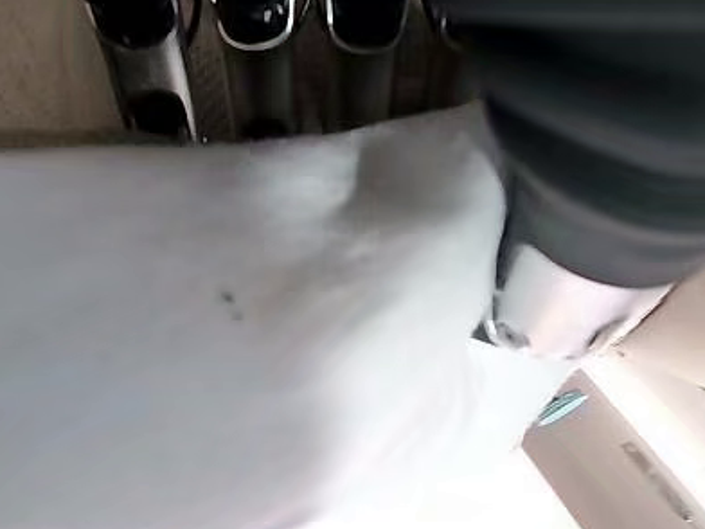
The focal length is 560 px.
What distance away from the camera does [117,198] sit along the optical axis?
0.115 meters

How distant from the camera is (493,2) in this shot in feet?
0.276

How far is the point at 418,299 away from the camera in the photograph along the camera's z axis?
0.130 metres

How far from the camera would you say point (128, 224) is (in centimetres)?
11.6

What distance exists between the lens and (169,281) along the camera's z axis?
0.119 meters

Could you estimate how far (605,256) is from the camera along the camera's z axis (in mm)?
118

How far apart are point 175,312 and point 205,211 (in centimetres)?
2.3

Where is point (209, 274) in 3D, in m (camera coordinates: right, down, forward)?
(-0.031, 0.002, 0.120)

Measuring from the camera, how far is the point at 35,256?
11.2 cm

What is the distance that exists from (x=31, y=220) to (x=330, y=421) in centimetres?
7.9

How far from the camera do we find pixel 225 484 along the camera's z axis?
4.96 inches

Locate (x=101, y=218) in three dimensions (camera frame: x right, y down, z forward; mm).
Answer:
(-53, -10, 114)

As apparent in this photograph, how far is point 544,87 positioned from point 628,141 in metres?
0.015

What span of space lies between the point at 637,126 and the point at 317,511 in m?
0.102

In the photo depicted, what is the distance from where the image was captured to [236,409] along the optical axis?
12.3 centimetres

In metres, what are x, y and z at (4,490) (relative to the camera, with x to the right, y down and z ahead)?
(-0.075, 0.049, 0.111)
